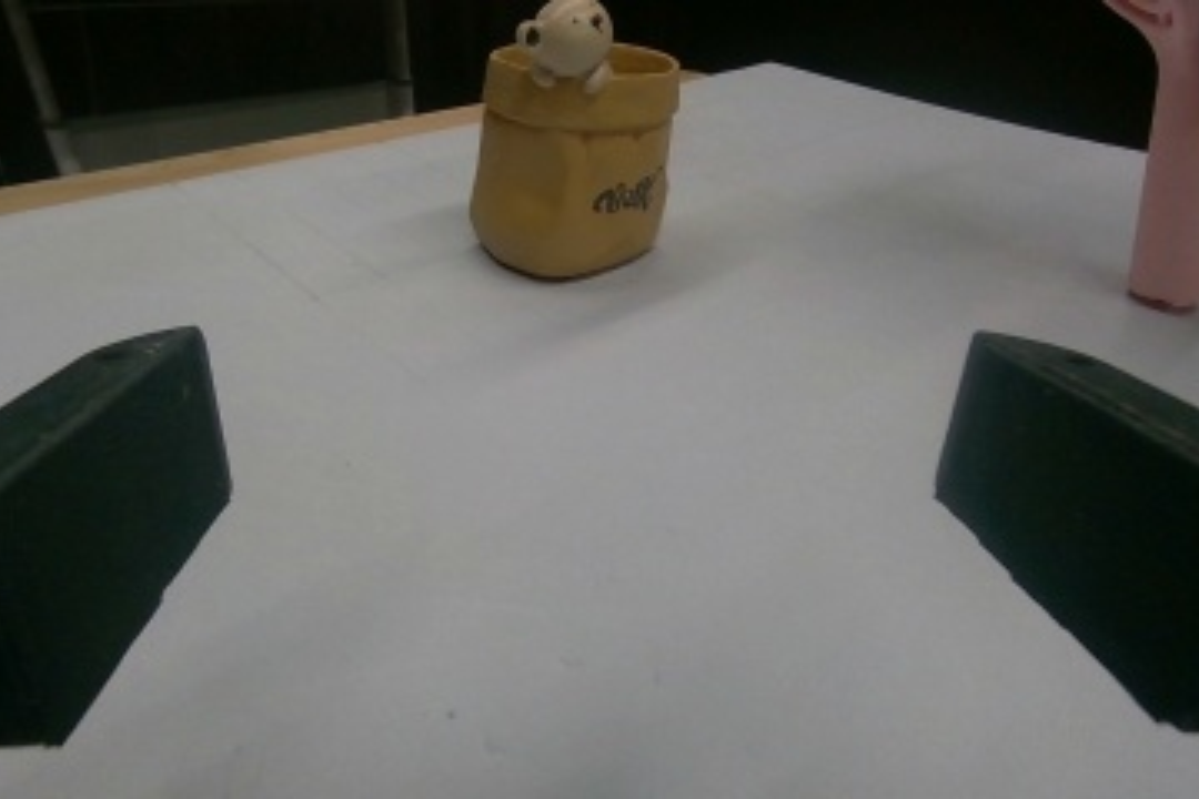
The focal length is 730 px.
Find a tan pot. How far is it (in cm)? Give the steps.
Position in the image: (574, 151)
Edges: (560, 276), (581, 88)
Size in the image = √((581 - 560)² + (276 - 88)²) = 189 px
Actual size ≈ 7.1 cm
Distance from the camera = focal length · actual size / size in the image = 730 · 7.1 / 189 = 27.4 cm
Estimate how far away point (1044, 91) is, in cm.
62.8
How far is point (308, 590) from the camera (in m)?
0.169
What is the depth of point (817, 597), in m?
0.174
